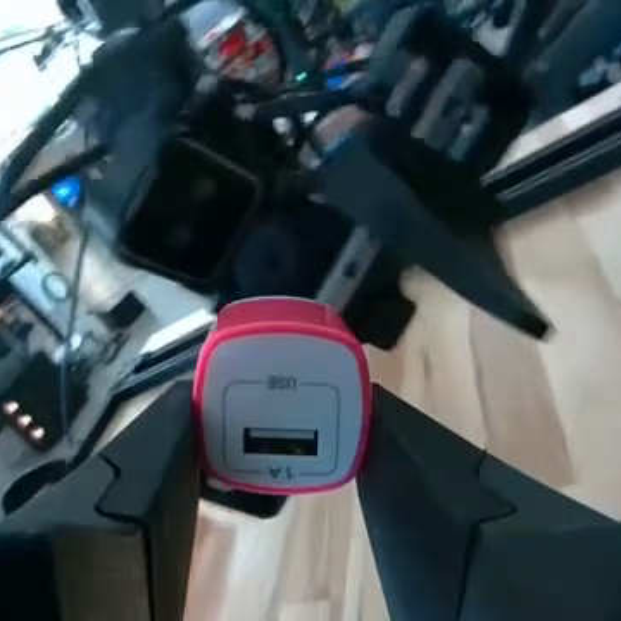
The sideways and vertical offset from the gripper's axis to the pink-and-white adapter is 0.002 metres to the left and 0.011 metres up.
